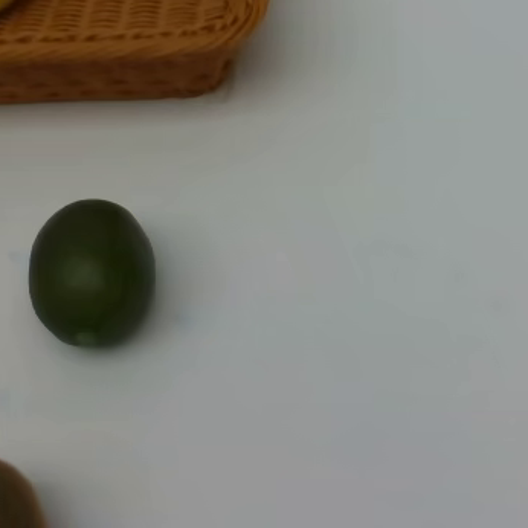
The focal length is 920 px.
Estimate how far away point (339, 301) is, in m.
0.443
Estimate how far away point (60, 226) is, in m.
0.430
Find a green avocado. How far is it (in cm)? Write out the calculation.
Location: (93, 269)
Opposite edges: (91, 200), (91, 347)
Apparent span = 347 - 200 = 147 px
Actual span ≈ 7.0 cm
Depth = focal length · actual span / apparent span = 920 · 7.0 / 147 = 43.8 cm
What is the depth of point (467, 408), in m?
0.399
